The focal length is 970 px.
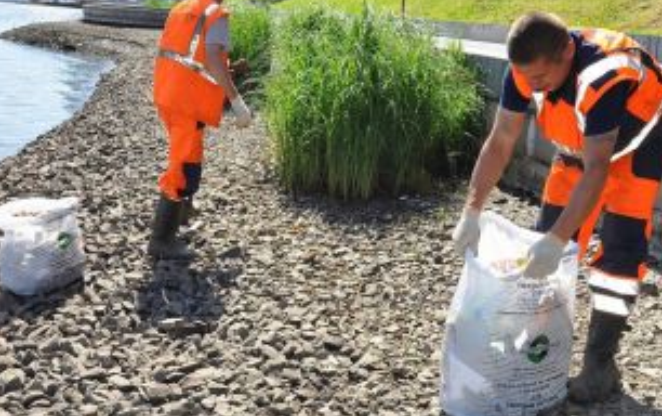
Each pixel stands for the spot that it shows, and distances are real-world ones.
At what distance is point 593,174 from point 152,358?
220 cm

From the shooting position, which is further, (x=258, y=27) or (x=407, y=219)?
(x=258, y=27)

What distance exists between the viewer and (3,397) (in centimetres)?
398

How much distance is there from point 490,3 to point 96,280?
15155mm

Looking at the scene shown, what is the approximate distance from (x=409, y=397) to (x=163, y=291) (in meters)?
1.75

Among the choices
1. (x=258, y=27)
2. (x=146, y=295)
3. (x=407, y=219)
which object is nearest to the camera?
(x=146, y=295)

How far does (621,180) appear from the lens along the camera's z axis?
339cm

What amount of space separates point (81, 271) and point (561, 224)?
305 cm

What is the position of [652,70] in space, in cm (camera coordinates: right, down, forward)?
(114, -49, 335)

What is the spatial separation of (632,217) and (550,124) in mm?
444

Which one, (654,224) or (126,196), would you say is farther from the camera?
(126,196)

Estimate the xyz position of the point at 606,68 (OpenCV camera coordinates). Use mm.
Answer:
(907, -458, 3114)

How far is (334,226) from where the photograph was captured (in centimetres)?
622

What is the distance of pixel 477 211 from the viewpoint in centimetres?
356

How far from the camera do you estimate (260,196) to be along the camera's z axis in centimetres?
706

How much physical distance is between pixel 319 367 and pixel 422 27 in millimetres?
4447

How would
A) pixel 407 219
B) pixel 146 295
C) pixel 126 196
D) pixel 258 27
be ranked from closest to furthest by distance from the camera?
pixel 146 295 → pixel 407 219 → pixel 126 196 → pixel 258 27

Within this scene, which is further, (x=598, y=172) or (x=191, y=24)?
(x=191, y=24)

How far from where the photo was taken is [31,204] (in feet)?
17.3

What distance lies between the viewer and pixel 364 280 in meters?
5.20

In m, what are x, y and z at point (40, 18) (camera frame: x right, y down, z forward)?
(-21.59, -14.11, 72.59)

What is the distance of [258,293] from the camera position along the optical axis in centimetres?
506

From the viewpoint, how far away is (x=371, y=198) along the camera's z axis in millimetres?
6750
